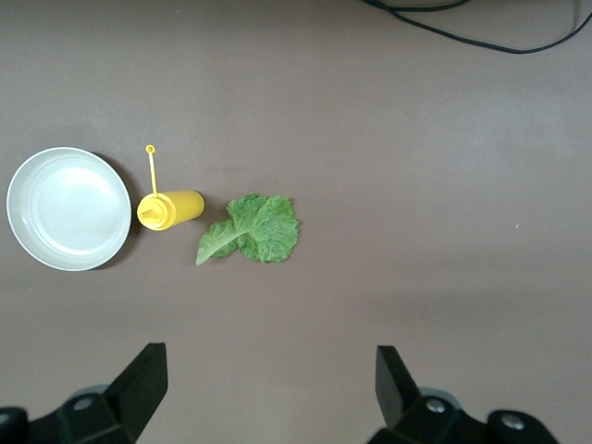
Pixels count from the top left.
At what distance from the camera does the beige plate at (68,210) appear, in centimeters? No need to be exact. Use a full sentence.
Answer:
The distance from the camera to the beige plate at (68,210) is 58 cm.
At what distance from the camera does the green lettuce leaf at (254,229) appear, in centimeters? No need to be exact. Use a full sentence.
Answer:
The distance from the camera to the green lettuce leaf at (254,229) is 57 cm.
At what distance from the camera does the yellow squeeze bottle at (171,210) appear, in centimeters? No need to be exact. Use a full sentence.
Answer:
The distance from the camera to the yellow squeeze bottle at (171,210) is 45 cm.
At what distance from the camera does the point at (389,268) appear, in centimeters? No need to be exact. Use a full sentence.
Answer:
The distance from the camera to the point at (389,268) is 59 cm.
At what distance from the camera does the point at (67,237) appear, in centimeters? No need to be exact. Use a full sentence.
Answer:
The distance from the camera to the point at (67,237) is 59 cm.
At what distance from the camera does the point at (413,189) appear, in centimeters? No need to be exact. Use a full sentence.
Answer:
The distance from the camera to the point at (413,189) is 58 cm.
